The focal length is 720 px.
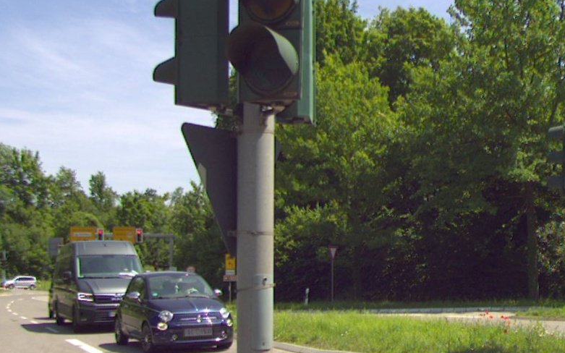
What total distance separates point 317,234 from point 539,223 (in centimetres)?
1555

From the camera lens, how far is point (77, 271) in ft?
64.7

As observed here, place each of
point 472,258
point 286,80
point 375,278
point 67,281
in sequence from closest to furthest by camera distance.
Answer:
point 286,80
point 67,281
point 472,258
point 375,278

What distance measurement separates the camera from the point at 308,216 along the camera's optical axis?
46.8 meters

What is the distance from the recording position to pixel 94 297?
18.9 meters

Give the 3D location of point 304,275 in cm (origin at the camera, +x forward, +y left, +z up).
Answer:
(4407, -141, -586)

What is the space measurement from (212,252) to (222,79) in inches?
2137

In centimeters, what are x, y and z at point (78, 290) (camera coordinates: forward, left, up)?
(1914, 533, -291)

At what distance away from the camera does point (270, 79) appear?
400cm

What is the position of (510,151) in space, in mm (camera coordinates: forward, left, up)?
(28073, -9022, 947)

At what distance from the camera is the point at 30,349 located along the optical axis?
1442 cm

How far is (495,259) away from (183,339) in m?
29.8

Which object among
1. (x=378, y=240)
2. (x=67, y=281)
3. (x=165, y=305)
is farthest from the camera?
(x=378, y=240)

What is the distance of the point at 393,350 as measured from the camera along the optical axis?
11.5m

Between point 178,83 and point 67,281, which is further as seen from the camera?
point 67,281

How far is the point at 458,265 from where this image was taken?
4007 centimetres

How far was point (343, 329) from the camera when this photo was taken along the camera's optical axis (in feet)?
46.0

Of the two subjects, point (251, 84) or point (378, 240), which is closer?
point (251, 84)

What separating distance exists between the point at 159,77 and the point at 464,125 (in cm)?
2909

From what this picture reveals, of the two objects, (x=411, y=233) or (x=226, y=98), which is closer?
(x=226, y=98)

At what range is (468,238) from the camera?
38876 millimetres

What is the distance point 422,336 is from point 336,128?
24.0 metres

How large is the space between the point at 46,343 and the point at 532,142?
2084 cm
